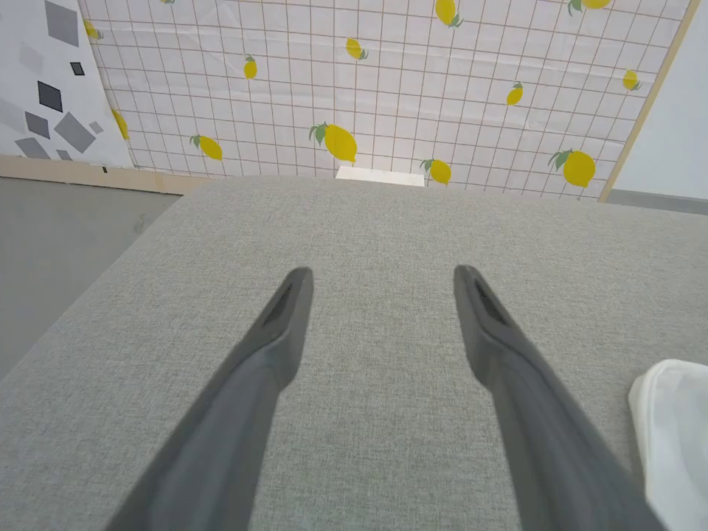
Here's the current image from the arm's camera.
Measure how much further back the point at column 599, row 133 is relative to the point at column 341, row 285. 19.0 inches
How far from the camera would you say the point at column 51, row 377 is? 8.6 inches
Find the depth of the point at column 339, row 50. 28.4 inches
